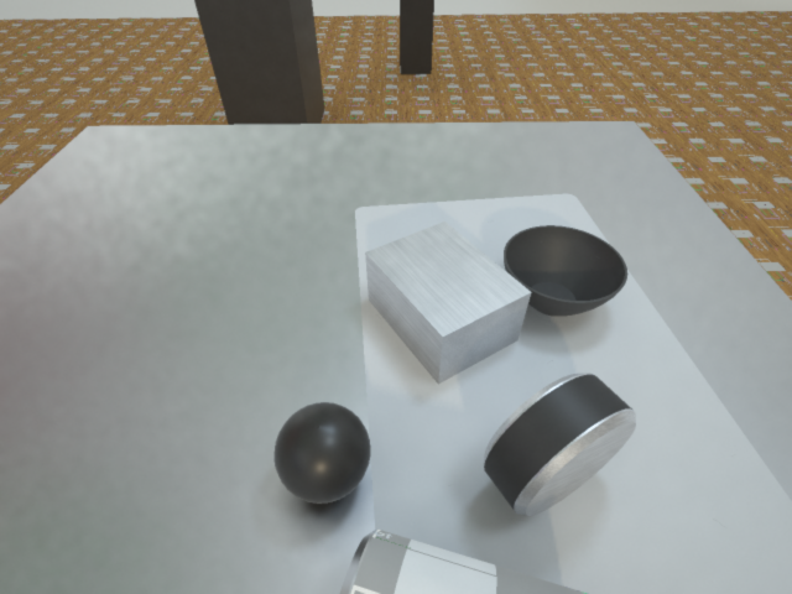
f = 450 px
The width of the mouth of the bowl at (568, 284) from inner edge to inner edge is 9.3 centimeters.
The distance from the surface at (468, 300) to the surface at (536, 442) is 12.3 centimeters.
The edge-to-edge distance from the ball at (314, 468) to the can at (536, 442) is 6.5 centimeters.
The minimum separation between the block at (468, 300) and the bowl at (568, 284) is 0.7 centimeters.
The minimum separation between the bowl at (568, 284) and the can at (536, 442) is 7.7 centimeters.
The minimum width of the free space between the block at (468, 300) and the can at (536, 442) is 7.4 centimeters.
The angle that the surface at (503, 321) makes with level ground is 90°.
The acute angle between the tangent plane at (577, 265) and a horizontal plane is 54°.
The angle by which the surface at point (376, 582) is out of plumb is 78°.
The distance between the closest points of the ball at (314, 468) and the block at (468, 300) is 7.2 centimeters.
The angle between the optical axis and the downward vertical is 46°.
